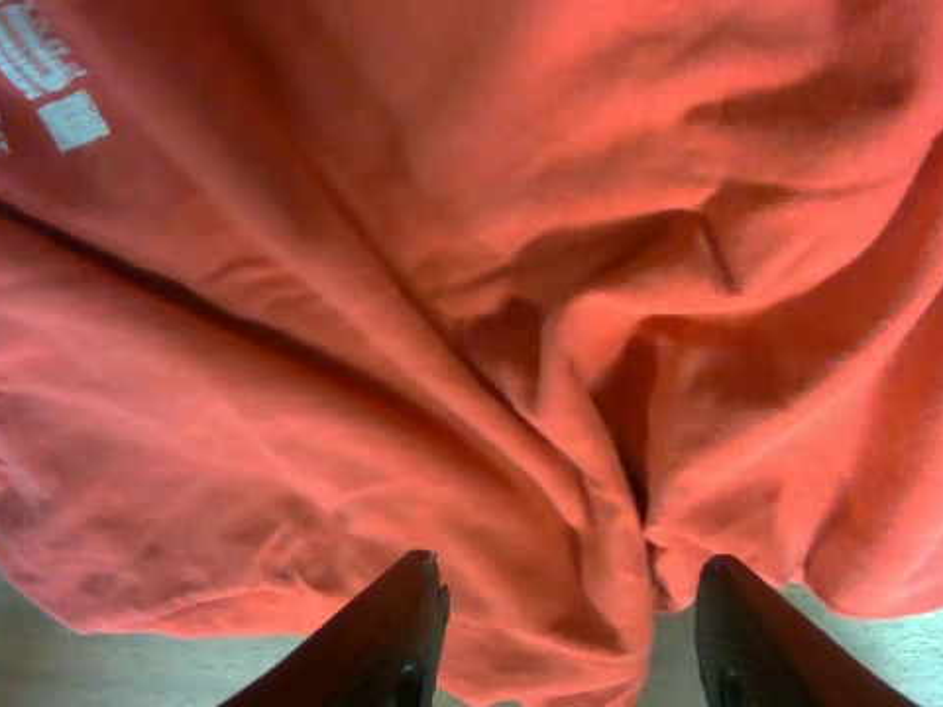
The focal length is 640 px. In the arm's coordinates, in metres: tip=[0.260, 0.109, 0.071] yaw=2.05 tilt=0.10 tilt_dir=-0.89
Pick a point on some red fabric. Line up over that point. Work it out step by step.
Red fabric: pixel (580, 293)
Where the gripper would land: (600, 353)
Error right in the image ≈ -0.006 m
Error up in the image ≈ 0.018 m
Image right, in the arm's axes = (cos(yaw), sin(yaw)) = (cos(2.05), sin(2.05)) = (-0.461, 0.887)
Image up, in the arm's axes = (-sin(yaw), cos(yaw)) = (-0.887, -0.461)
Move = error right × image right + error up × image up = -0.006 × (-0.461, 0.887) + 0.018 × (-0.887, -0.461) = (-0.013, -0.014) m
New position = tip + move = (0.260, 0.109) + (-0.013, -0.014) = (0.247, 0.095) m
Distance to move = √((-0.013)² + (-0.014)²) = 0.019 m
Lined up before the move (within 0.02 m)? 0.019 < 0.02, so yes
